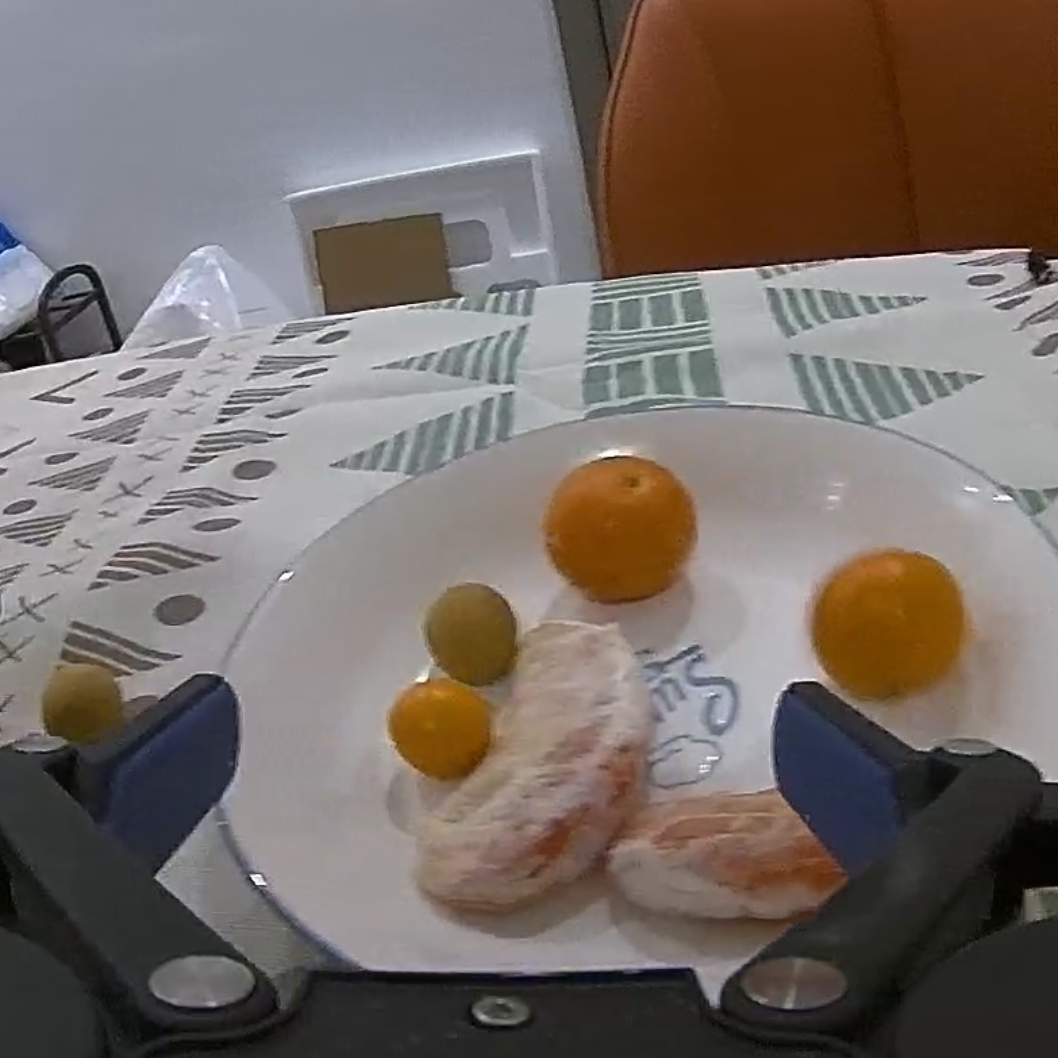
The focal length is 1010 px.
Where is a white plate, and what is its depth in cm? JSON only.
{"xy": [797, 493], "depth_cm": 28.2}
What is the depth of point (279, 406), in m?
0.463
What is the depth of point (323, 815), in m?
0.217
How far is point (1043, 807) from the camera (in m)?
0.079
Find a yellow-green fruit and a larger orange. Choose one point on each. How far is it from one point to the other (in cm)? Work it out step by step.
Yellow-green fruit: pixel (468, 622), depth: about 26.2 cm
Larger orange: pixel (618, 518), depth: about 27.4 cm
Difference across the image: about 4.8 cm
Depth difference = 27.4 - 26.2 = 1.2 cm
Straight-line distance = sqrt(difference across the image^2 + depth difference^2) = sqrt(4.8^2 + 1.2^2) = 4.9 cm
